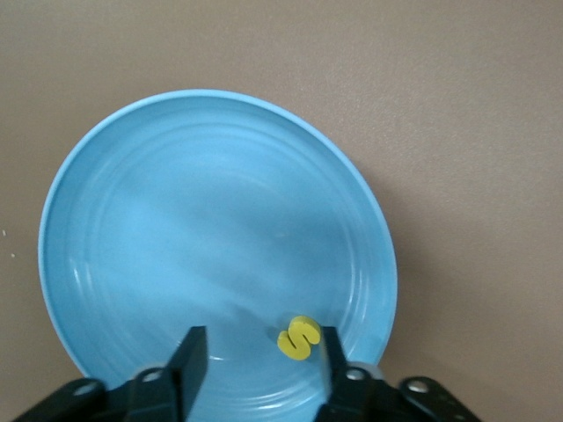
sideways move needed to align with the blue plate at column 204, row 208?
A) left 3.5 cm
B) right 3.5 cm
A
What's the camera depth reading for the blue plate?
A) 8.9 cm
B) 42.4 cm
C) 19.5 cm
C
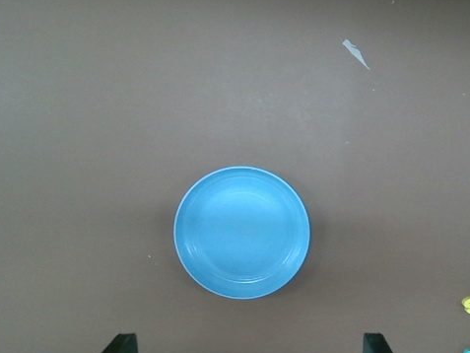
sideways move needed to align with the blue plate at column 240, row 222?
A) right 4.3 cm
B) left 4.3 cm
B
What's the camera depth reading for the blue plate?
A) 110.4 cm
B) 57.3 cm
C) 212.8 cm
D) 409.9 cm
B
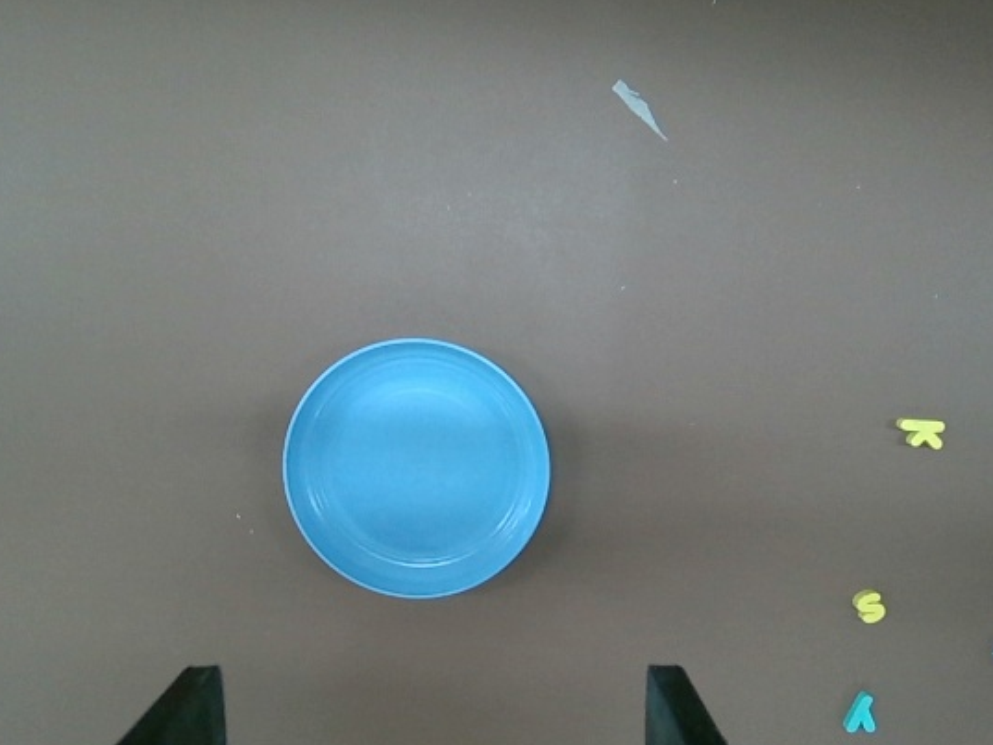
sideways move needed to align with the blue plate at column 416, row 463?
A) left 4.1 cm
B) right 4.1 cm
A
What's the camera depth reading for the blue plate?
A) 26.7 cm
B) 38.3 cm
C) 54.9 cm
C
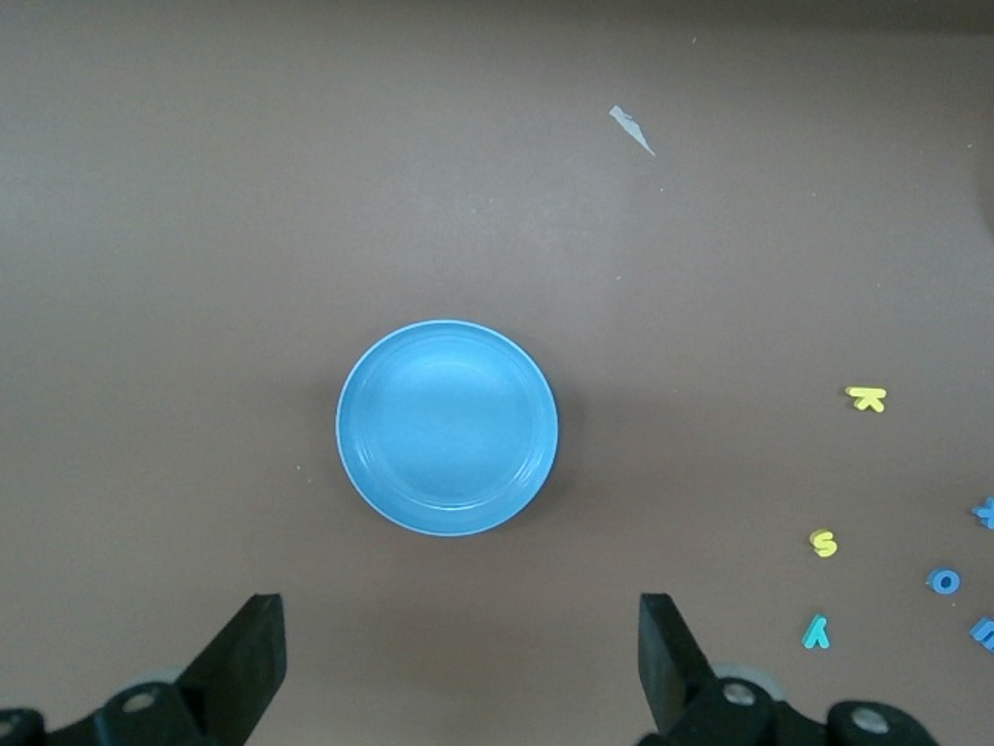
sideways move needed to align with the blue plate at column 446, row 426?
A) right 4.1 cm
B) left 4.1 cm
B
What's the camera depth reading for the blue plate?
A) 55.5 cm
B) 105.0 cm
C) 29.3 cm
A
